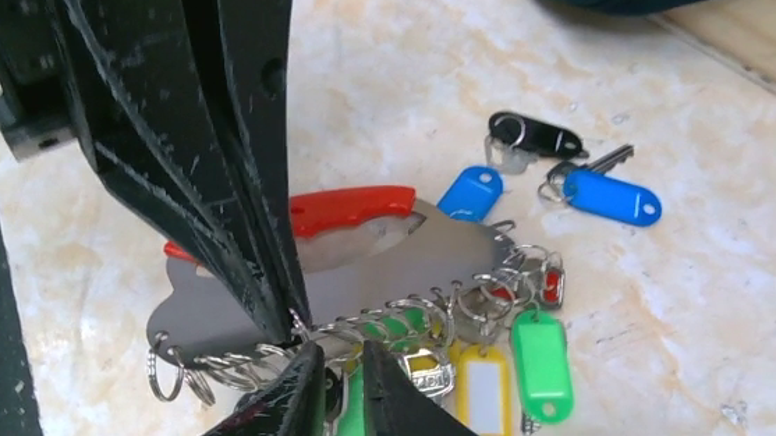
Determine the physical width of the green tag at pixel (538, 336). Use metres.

My estimate is 0.021 metres.

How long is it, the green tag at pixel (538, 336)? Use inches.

About 1.8 inches.

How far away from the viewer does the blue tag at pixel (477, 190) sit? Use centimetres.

I'd estimate 25.9 centimetres.

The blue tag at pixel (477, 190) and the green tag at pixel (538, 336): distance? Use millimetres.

~75 millimetres

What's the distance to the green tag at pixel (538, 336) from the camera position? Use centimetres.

About 23.2 centimetres from the camera.

